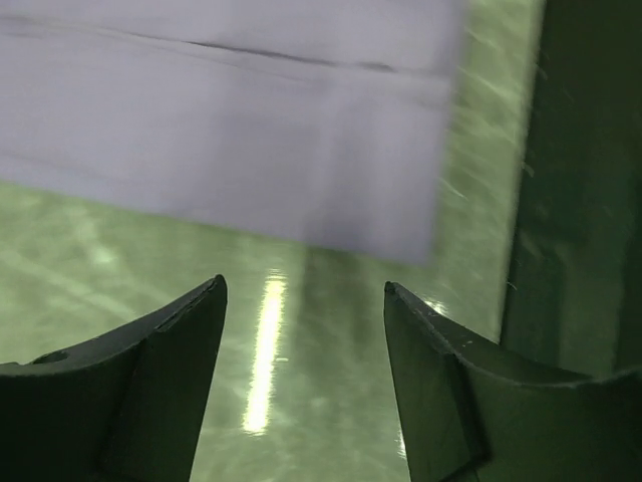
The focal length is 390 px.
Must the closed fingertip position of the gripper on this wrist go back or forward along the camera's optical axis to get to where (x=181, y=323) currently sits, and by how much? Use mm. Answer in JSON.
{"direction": "back", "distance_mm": 46}

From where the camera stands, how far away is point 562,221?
0.791ft

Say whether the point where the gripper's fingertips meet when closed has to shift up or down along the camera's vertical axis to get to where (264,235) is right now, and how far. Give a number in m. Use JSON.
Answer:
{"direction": "up", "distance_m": 0.023}

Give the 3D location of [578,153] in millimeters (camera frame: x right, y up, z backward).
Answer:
(162, 56, -243)

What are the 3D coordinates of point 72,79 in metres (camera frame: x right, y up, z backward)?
(-0.175, 0.116, -0.275)

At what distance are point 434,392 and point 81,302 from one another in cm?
25.8

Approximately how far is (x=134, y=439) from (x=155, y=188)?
0.21 metres

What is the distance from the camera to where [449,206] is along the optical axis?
0.818 feet

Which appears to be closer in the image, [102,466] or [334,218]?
[102,466]

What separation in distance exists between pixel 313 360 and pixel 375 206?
4.18 inches

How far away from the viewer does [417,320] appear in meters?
0.10

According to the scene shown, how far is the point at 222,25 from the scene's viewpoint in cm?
26.9

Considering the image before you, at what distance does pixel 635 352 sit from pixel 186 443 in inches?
10.08

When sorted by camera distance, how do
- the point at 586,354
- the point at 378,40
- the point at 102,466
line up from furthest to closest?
the point at 378,40 > the point at 586,354 > the point at 102,466

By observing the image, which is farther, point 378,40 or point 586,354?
point 378,40

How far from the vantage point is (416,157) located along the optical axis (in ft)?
0.83

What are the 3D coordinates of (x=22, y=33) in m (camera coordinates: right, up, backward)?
(-0.214, 0.151, -0.280)

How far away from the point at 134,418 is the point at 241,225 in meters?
0.19

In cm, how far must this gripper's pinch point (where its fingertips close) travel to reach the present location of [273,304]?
10.9

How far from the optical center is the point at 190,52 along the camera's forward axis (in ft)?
0.88

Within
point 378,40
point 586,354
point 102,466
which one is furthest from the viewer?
point 378,40

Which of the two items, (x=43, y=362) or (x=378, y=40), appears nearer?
(x=43, y=362)

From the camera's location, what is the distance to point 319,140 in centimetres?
25.8

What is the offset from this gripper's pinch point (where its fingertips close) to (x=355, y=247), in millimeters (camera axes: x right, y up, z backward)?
(29, 15, -103)

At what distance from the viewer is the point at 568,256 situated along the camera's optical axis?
239 mm

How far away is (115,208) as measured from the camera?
0.872 feet

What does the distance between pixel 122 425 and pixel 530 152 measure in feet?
0.85
